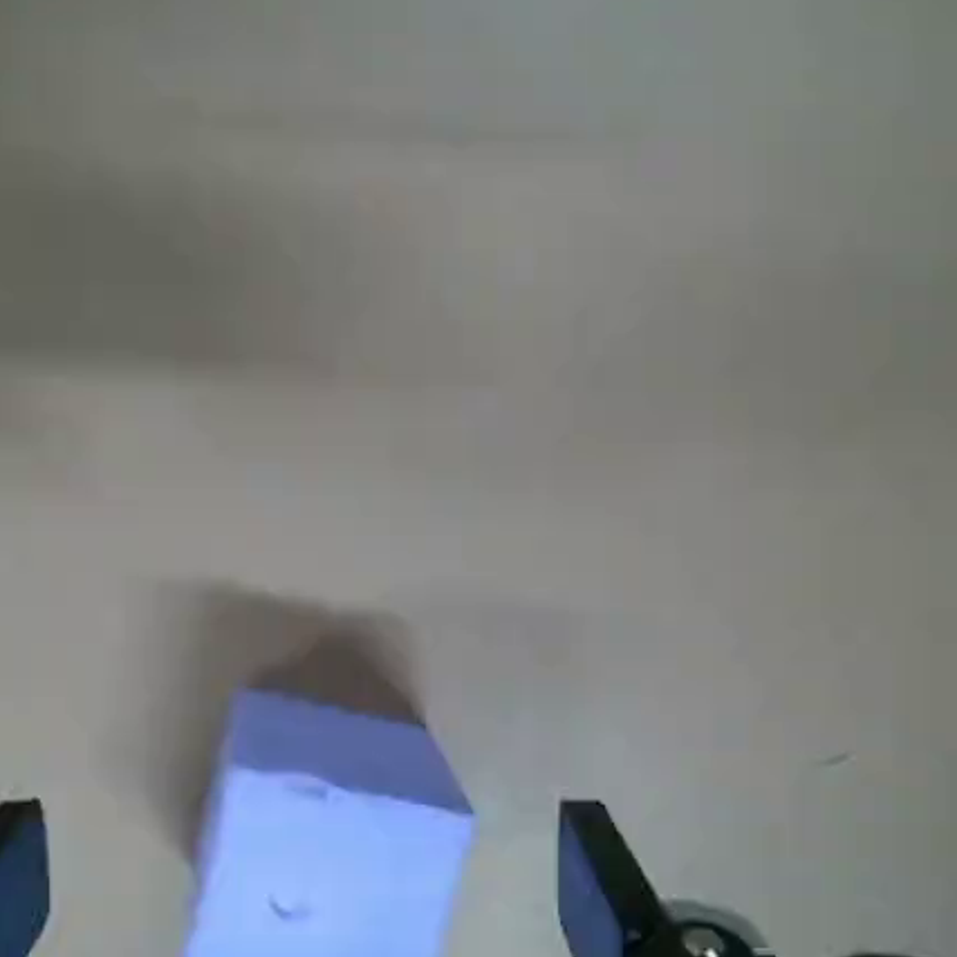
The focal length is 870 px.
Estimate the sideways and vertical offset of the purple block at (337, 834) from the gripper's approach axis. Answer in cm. 0.4 centimetres right / 2.4 centimetres down
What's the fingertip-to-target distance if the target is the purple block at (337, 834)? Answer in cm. 4.4 centimetres
